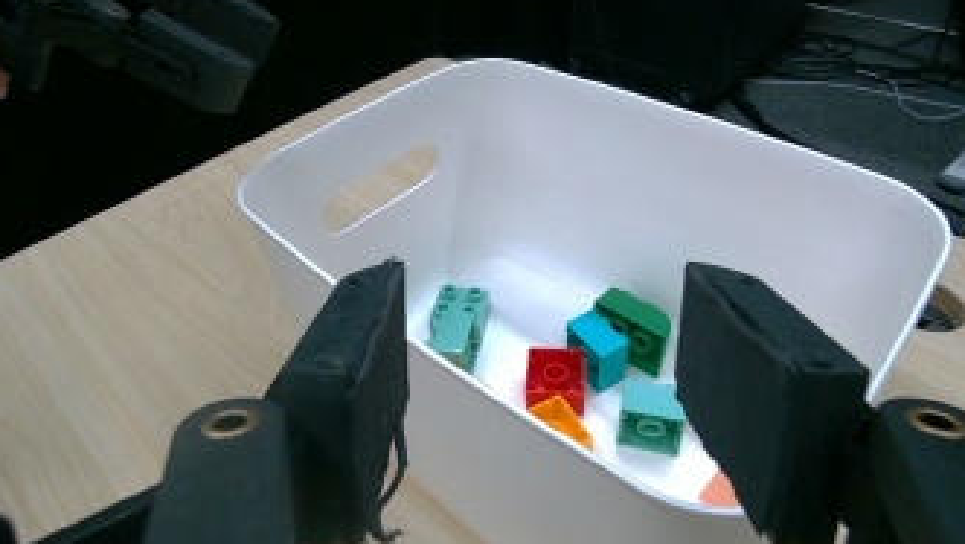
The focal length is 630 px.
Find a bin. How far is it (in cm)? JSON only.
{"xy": [559, 501], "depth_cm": 20.0}
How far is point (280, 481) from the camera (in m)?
0.057
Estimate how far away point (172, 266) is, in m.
0.478
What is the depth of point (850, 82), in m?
1.915
